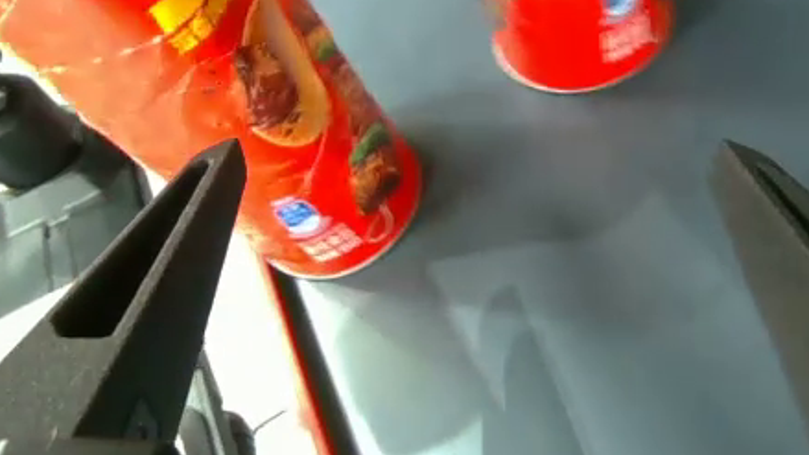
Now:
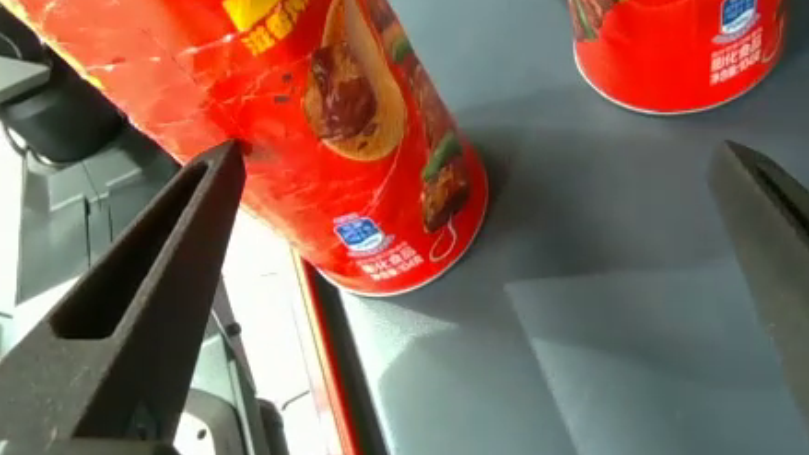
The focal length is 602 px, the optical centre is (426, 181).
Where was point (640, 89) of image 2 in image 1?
[546, 69]
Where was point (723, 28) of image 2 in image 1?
[609, 11]
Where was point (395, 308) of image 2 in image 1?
[341, 289]
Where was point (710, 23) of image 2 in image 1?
[596, 6]
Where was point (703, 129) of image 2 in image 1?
[606, 104]
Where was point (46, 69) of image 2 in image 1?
[2, 94]
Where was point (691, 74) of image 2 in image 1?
[587, 53]
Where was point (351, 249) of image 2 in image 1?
[291, 231]
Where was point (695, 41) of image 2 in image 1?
[586, 23]
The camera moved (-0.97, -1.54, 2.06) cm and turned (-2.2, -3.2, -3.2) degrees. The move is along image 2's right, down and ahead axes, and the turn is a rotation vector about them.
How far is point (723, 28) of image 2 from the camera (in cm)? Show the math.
Match in image 1: (609, 11)
Lens distortion: small
Without the rotation = (609, 11) rotated by (2.2, 3.2, 3.2) degrees = (659, -6)
Shift in x = 659 - 723 = -64 px
Pixels from centre = 659 - 426 = 233 px
Depth = (focal length * move right - pixels from centre * move ahead) / shift = (602 * (-0.97) - 233 * 2.06) / (-64) = (-583.94 - 479.98) / (-64) = -1063.92 / (-64) = 16.6 cm
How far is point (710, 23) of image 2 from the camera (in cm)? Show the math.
Match in image 1: (596, 6)
Lens distortion: small
Without the rotation = (596, 6) rotated by (2.2, 3.2, 3.2) degrees = (646, -12)
Shift in x = 646 - 710 = -64 px
Pixels from centre = 646 - 426 = 220 px
Depth = (focal length * move right - pixels from centre * move ahead) / shift = (602 * (-0.97) - 220 * 2.06) / (-64) = (-583.94 - 453.2) / (-64) = -1037.14 / (-64) = 16.2 cm
